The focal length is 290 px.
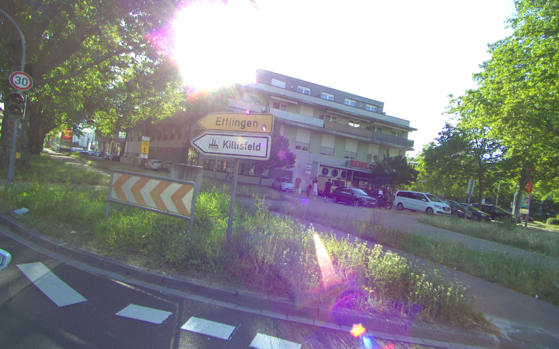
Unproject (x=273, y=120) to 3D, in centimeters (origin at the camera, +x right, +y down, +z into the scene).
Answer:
(-81, -646, 3134)

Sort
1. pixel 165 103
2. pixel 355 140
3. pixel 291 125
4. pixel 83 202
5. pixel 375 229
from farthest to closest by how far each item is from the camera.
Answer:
pixel 355 140 > pixel 291 125 > pixel 165 103 > pixel 375 229 > pixel 83 202

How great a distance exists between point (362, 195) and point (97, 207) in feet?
61.6

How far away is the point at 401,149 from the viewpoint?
42.3 metres

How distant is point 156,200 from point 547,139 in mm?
24464

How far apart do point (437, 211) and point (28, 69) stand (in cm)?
2751

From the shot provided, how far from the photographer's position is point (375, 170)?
38.6m

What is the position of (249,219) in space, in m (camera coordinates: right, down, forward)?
(-0.75, 0.85, 6.80)

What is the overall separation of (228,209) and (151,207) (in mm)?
2513

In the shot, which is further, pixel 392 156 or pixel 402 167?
pixel 392 156

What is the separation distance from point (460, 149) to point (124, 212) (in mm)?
31727

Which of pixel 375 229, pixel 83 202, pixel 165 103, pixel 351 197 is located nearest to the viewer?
pixel 83 202

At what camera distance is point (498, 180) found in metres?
26.6

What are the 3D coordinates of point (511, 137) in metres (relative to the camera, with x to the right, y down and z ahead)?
(17.41, -3.26, 21.67)

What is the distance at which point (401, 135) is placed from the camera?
4386 centimetres

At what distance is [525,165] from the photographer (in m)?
20.8

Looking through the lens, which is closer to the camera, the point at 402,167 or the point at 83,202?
the point at 83,202

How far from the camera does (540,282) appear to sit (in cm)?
574

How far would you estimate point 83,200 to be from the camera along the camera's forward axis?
272 inches

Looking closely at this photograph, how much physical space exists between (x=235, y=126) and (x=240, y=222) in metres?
29.8

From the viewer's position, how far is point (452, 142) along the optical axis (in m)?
27.3

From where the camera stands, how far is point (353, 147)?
41.0 m

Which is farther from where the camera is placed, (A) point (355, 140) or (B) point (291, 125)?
(A) point (355, 140)
